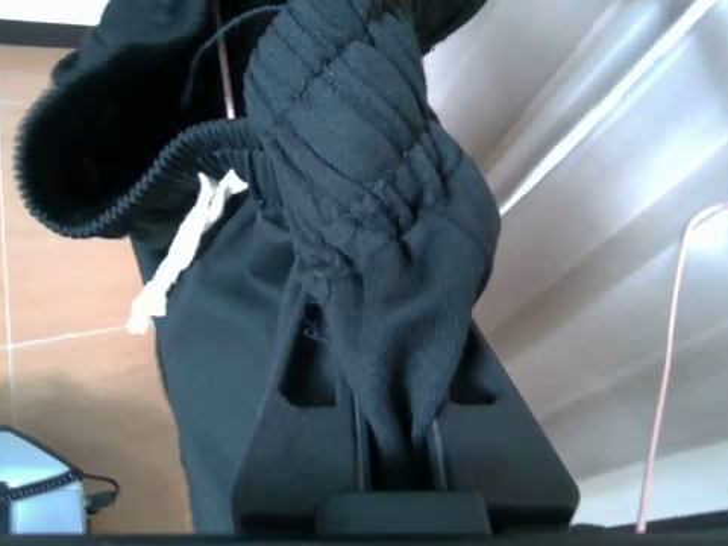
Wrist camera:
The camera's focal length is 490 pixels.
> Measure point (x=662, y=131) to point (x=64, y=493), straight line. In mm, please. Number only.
1117
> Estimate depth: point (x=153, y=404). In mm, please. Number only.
1183
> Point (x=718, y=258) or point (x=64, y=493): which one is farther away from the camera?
point (x=64, y=493)
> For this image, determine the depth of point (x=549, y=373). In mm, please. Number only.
810
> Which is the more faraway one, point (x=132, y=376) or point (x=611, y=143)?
point (x=132, y=376)
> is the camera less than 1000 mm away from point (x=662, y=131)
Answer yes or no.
Yes.
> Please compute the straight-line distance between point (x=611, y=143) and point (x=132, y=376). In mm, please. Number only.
1137
